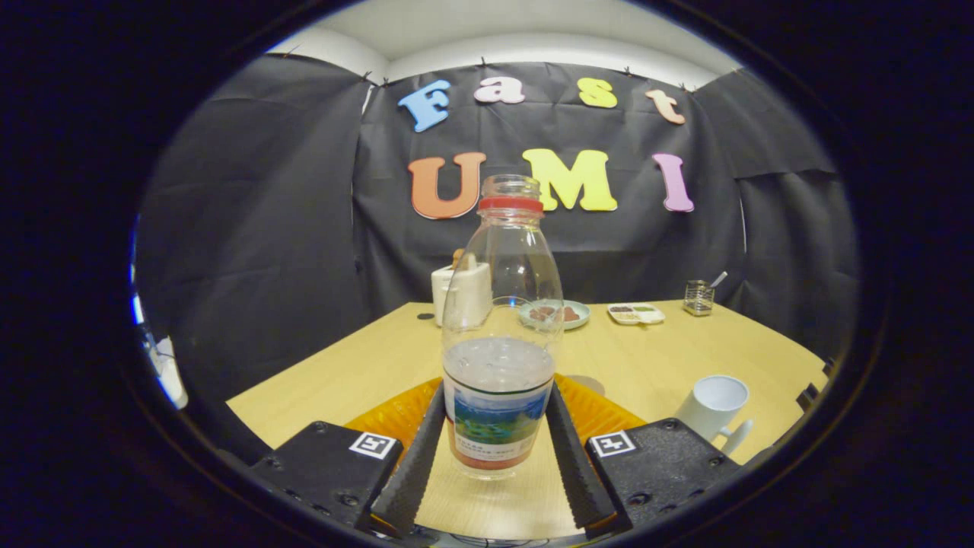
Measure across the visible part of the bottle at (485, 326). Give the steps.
Real span ≈ 5.3 cm
Edge pixels: (442, 326), (562, 326)
Apparent span = 562 − 442 = 120 px
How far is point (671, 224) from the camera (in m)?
0.76
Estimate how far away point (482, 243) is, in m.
0.11
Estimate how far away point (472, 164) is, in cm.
83.1
